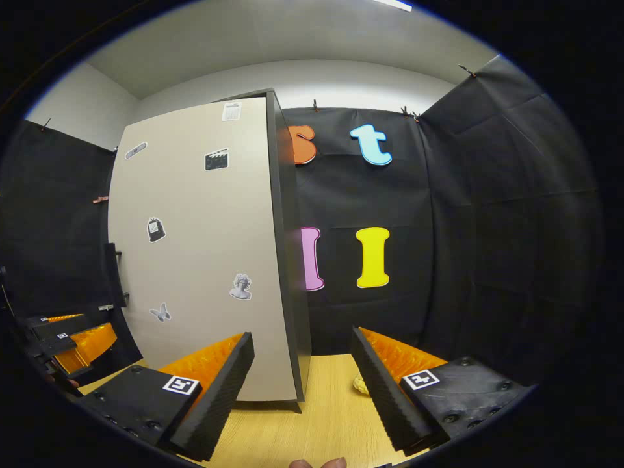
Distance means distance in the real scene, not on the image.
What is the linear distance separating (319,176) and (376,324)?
2.689 feet

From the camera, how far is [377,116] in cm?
94.3

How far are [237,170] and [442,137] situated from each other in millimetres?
942

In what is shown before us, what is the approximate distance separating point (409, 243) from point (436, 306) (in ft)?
1.235

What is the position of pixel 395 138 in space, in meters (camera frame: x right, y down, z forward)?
(0.444, -0.561, 0.924)

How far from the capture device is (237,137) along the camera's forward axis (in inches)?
13.47

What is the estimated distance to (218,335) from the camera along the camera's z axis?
355mm

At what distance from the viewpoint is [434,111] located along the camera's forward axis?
0.746 m

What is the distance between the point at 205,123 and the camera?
338 mm

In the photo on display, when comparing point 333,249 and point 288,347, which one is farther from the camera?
point 333,249

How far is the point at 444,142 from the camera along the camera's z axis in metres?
0.740

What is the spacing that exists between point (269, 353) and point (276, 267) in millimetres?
214

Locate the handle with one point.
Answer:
(112, 279)

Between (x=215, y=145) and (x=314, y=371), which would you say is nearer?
(x=215, y=145)

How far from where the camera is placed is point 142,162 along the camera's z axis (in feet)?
1.098

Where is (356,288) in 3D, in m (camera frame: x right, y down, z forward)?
(0.199, 0.269, 0.876)

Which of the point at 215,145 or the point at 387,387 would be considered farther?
the point at 215,145

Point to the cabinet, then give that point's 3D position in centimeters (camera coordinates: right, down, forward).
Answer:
[286, 247], at (-4.4, 2.7, 36.5)

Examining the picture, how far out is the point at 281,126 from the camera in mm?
426
